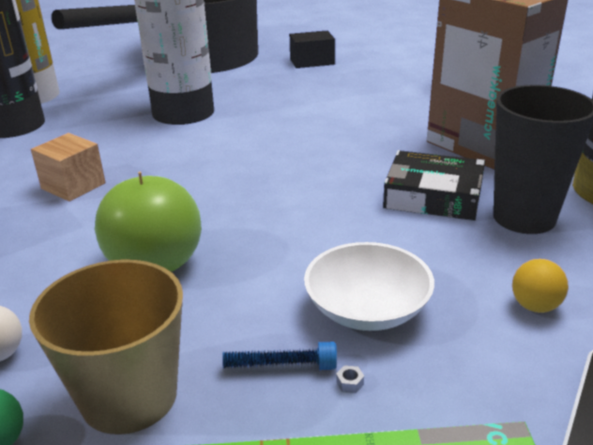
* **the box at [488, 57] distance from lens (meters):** 0.649
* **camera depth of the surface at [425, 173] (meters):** 0.632
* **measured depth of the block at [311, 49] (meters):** 0.949
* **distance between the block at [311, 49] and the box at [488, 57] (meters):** 0.351
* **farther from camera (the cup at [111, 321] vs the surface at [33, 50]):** surface at [33, 50]
